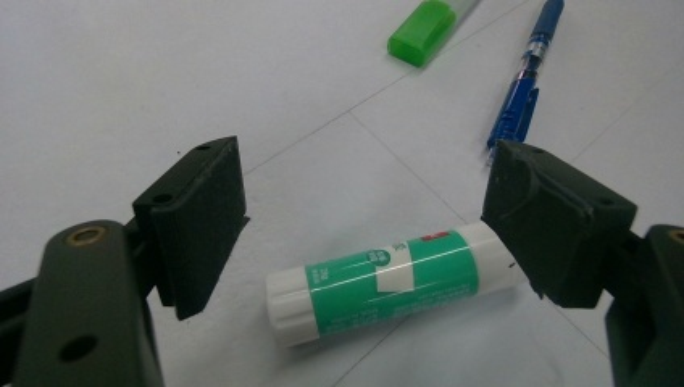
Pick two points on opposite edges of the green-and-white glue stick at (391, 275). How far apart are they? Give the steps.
Real size ≈ 2.3 cm
Opposite edges: (384, 247), (401, 315)
Size in the image = √((401 - 384)² + (315 - 247)²) = 70 px
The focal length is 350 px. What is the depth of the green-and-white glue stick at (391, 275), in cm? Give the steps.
Distance from the camera = focal length · real size / size in the image = 350 · 2.3 / 70 = 11.5 cm
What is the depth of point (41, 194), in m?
0.156
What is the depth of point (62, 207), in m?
0.153
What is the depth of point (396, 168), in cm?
16.6
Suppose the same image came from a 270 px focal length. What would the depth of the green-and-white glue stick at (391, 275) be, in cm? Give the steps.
Distance from the camera = focal length · real size / size in the image = 270 · 2.3 / 70 = 8.9 cm
